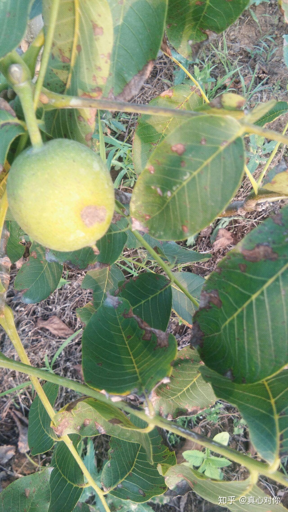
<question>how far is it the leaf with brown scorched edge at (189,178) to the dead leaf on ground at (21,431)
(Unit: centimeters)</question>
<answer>about 44.4 centimeters</answer>
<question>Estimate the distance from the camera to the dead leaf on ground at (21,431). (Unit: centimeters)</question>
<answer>about 54.3 centimeters</answer>
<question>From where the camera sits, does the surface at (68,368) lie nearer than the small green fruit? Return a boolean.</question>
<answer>false</answer>
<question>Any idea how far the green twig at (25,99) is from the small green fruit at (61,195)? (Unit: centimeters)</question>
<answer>about 4.5 centimeters</answer>
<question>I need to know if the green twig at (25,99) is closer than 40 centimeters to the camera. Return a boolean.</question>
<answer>true</answer>
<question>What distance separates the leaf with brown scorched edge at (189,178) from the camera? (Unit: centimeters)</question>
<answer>about 21.1 centimeters</answer>
